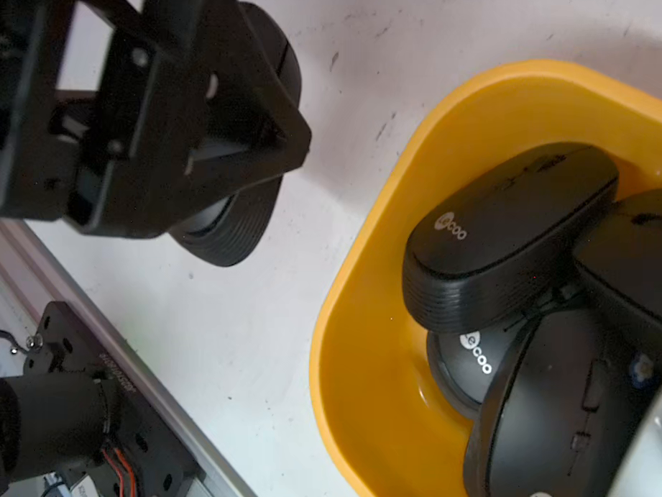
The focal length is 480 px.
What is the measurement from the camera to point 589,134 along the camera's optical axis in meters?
0.177

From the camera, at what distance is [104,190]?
0.137m

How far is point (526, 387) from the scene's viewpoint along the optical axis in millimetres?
161

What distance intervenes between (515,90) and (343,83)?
0.461 ft

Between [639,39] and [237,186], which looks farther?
[639,39]

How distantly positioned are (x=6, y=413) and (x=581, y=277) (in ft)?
1.122

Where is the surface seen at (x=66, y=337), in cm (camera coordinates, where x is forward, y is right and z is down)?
(42.0, -19.4, 6.5)

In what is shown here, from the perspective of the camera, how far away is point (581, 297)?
0.529 ft

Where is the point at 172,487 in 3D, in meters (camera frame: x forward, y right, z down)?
(0.333, -0.097, 0.144)

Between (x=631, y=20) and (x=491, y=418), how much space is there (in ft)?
0.577

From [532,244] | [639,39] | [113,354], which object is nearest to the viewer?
[532,244]

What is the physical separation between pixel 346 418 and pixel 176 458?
17.3cm

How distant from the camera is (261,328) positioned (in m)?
0.315

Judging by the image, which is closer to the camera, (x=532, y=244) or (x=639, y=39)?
(x=532, y=244)

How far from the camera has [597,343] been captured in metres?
0.153

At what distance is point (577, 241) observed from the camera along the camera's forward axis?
0.161 m

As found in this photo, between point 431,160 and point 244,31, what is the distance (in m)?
0.083

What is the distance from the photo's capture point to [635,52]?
0.196m

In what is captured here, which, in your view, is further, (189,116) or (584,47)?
(584,47)

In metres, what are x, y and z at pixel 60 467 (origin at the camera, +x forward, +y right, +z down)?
(0.359, -0.171, 0.136)

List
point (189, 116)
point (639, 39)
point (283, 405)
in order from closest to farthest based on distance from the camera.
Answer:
point (189, 116) → point (639, 39) → point (283, 405)

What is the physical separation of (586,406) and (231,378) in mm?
230

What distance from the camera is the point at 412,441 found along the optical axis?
0.691 feet
